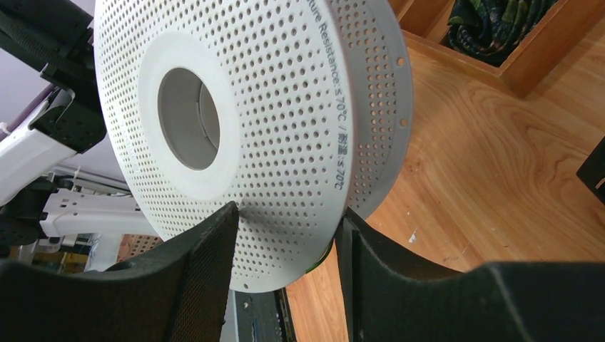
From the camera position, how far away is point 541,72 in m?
0.266

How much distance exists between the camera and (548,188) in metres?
0.244

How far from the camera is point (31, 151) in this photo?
352 mm

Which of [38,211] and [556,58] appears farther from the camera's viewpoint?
[38,211]

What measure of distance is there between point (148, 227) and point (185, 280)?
471 millimetres

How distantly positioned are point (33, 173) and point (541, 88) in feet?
1.849

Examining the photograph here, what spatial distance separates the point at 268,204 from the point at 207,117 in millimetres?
76

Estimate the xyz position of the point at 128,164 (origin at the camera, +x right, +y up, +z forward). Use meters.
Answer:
(-0.120, 0.004, 0.214)

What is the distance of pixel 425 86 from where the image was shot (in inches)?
14.89

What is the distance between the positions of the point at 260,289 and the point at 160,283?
0.326 ft

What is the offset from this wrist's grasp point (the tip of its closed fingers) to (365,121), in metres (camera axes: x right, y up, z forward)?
(0.041, 0.045, 0.016)

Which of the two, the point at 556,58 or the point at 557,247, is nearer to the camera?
the point at 557,247

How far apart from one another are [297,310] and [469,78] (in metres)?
0.372

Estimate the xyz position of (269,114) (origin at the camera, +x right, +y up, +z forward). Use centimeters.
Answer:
(-1.2, 2.2, 12.1)

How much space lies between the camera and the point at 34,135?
33.4 centimetres

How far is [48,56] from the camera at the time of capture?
282 millimetres

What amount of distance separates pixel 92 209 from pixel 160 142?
15.15 inches

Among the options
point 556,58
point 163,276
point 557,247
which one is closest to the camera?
point 163,276

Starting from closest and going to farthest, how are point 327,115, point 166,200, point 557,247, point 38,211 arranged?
1. point 327,115
2. point 166,200
3. point 557,247
4. point 38,211

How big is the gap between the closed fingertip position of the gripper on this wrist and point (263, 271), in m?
0.032

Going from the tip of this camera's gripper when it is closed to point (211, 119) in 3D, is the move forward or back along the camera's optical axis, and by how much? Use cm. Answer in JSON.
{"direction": "forward", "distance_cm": 3.0}

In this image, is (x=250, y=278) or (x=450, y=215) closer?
(x=250, y=278)

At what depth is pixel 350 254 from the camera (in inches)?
4.04

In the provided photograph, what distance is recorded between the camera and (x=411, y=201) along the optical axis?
1.130 ft

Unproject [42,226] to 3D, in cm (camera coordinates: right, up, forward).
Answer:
(-37.8, -8.4, 44.7)

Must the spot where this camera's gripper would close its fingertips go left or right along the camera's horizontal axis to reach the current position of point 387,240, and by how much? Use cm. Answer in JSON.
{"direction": "right", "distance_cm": 3.4}

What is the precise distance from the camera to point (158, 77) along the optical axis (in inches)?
6.41
